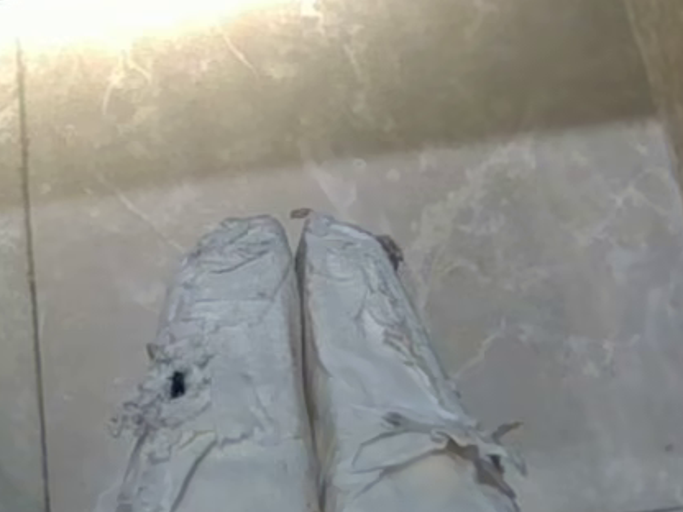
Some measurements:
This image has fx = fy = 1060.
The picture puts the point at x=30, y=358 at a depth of eighty-four centimetres.
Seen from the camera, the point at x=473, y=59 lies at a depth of ninety-eight centimetres.
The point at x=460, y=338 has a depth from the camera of eighty-seven centimetres.
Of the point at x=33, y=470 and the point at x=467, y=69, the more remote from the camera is the point at x=467, y=69.
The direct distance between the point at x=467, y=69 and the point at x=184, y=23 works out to twenty-six centimetres.
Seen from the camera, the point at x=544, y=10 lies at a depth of one hundred centimetres.
